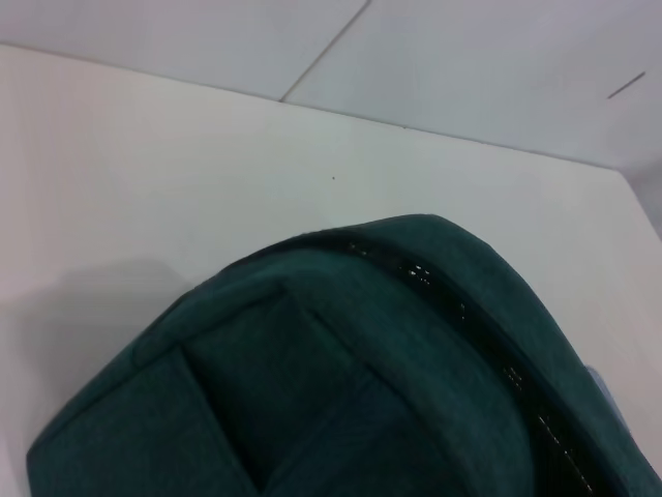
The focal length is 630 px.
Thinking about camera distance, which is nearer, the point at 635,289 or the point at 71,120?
the point at 71,120

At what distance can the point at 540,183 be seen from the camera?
2.410 feet

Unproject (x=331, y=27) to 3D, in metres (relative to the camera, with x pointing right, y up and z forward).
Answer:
(0.005, 0.150, 0.425)

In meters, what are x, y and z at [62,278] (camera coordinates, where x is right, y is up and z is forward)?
(-0.125, -0.013, 0.304)

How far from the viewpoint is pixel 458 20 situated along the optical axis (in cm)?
45.8

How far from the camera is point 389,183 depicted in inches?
20.86

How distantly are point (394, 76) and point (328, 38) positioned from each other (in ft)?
0.285

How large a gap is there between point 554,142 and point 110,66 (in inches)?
20.77

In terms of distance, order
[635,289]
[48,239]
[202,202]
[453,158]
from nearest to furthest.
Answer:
1. [48,239]
2. [202,202]
3. [453,158]
4. [635,289]

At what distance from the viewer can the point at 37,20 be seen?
1.133 ft

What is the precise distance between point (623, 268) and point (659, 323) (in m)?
0.076

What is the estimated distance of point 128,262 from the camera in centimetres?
33.2

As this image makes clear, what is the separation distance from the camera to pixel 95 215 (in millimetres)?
333

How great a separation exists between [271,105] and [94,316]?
0.235 meters

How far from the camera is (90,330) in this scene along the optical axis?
0.986 feet

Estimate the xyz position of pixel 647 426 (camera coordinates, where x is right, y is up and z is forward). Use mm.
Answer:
(311, -169, 612)

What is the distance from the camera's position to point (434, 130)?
0.618 meters

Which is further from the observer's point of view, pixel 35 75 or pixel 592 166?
pixel 592 166

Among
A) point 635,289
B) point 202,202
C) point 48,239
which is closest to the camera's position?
point 48,239

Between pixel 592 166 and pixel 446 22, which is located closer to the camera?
pixel 446 22

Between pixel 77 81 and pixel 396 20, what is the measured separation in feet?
0.702

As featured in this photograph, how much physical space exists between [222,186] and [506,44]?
264 mm

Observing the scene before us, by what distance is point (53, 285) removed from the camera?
0.300m
